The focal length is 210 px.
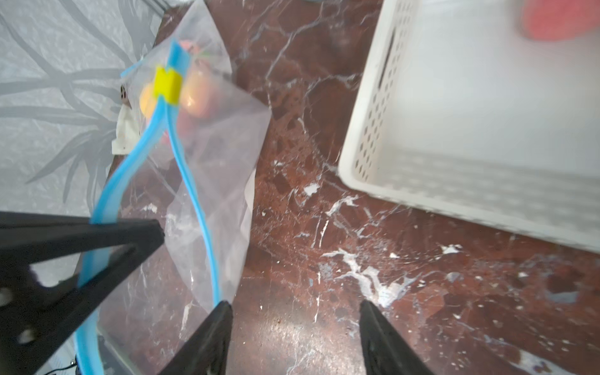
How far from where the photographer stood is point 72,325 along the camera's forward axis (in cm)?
10.3

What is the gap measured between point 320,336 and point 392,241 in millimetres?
127

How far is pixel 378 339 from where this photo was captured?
0.07m

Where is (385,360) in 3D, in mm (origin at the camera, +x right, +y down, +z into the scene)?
(28, 53, 71)

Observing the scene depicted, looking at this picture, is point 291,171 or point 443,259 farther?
point 291,171

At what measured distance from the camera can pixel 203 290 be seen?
32.0 cm

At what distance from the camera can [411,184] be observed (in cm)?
23.4

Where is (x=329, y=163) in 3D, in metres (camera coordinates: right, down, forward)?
(0.038, -0.030, 0.280)

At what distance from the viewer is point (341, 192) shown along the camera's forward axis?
265 mm

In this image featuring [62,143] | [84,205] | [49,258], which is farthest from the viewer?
[84,205]

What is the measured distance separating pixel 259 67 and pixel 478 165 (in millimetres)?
340

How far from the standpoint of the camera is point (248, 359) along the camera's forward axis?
26.9 centimetres

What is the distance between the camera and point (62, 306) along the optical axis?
105 mm

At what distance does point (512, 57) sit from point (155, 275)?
0.56 meters

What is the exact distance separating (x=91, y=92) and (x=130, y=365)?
567mm

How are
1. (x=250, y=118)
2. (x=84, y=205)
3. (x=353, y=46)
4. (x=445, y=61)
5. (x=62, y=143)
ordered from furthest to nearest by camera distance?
(x=84, y=205), (x=62, y=143), (x=250, y=118), (x=353, y=46), (x=445, y=61)

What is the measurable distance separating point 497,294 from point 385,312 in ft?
0.31

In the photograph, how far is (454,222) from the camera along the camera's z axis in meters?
0.21

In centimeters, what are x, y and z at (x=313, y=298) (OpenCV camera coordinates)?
(1.6, 12.2, 25.2)

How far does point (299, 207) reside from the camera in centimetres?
28.4

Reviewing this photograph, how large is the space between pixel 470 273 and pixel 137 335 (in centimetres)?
49.2

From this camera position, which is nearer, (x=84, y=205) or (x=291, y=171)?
(x=291, y=171)

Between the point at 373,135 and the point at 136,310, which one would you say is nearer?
the point at 373,135
